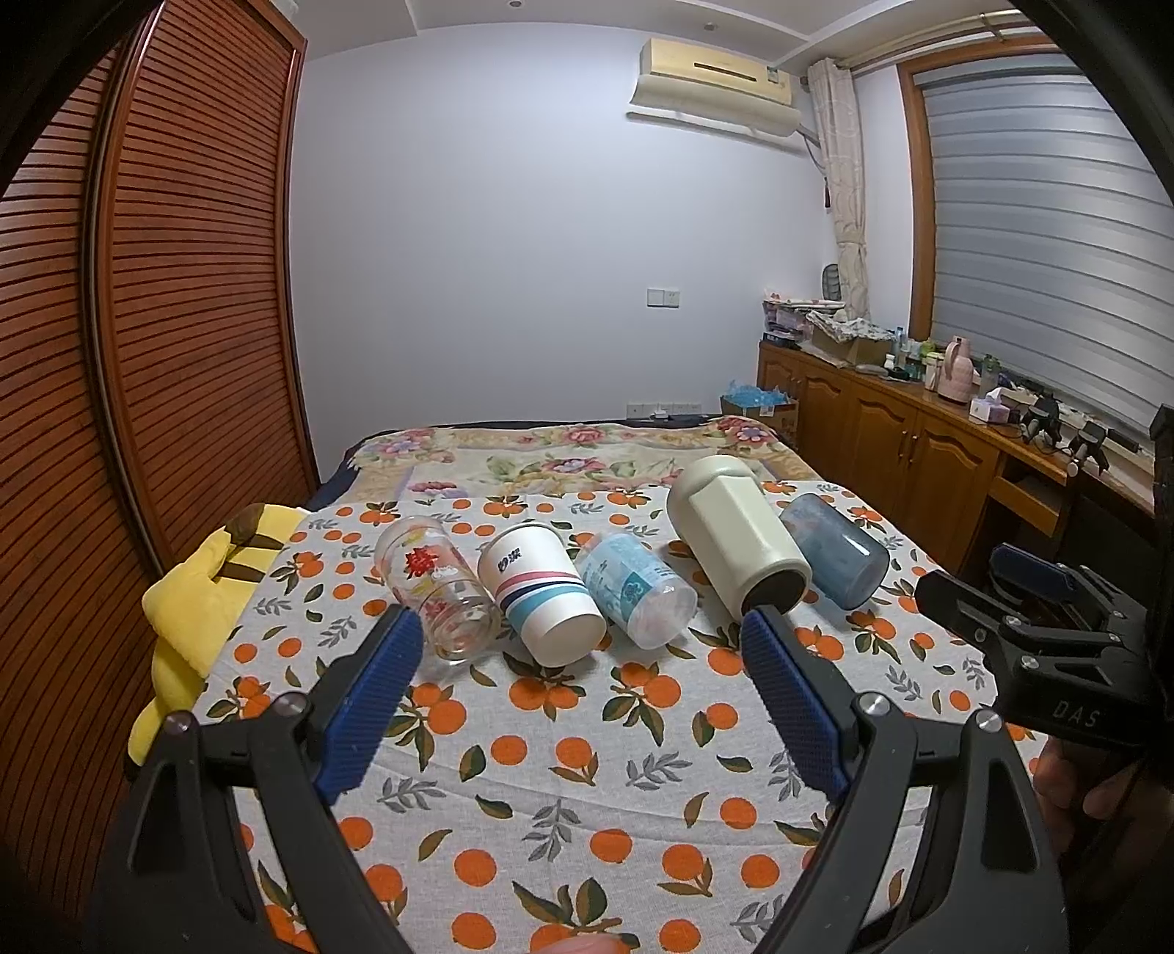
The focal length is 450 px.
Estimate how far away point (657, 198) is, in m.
1.893
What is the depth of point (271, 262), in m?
0.880
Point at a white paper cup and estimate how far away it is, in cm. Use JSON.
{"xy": [527, 571], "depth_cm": 29.0}
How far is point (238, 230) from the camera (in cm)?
68.9
